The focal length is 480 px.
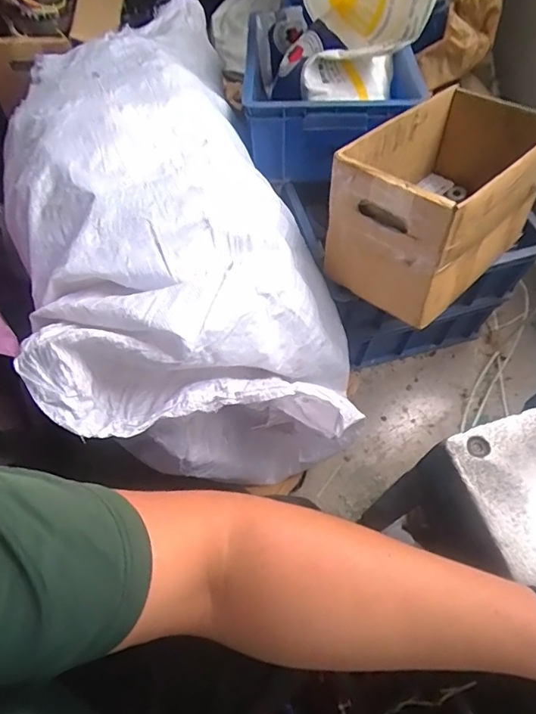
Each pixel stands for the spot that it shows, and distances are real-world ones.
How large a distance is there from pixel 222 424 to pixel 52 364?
0.795ft

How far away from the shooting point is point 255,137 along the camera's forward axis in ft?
2.59

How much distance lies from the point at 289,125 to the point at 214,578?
708 millimetres

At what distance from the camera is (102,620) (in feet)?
0.85

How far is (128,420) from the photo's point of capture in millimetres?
553

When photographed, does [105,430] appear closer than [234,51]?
Yes

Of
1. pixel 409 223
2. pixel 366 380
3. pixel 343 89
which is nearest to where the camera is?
pixel 409 223

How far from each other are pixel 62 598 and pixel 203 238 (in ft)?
1.49

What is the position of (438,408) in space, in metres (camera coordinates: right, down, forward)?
(0.344, 0.103, 0.969)

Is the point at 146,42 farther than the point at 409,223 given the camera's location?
Yes

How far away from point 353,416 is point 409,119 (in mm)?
454

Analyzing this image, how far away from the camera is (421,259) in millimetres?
619

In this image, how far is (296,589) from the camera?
31.9 centimetres

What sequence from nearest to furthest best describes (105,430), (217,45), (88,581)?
(88,581), (105,430), (217,45)

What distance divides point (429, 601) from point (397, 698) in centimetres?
41.3

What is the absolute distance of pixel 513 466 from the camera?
468 millimetres

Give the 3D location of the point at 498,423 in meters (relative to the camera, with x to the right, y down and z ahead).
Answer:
(0.236, 0.068, 0.492)

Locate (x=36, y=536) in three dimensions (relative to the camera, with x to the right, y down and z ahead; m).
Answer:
(-0.116, 0.090, 0.244)

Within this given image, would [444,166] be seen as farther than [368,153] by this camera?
Yes

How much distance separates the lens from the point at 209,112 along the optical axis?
0.73 meters

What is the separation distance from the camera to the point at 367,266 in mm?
692

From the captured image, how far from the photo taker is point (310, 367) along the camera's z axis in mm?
710

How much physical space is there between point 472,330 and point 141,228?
73.0 centimetres
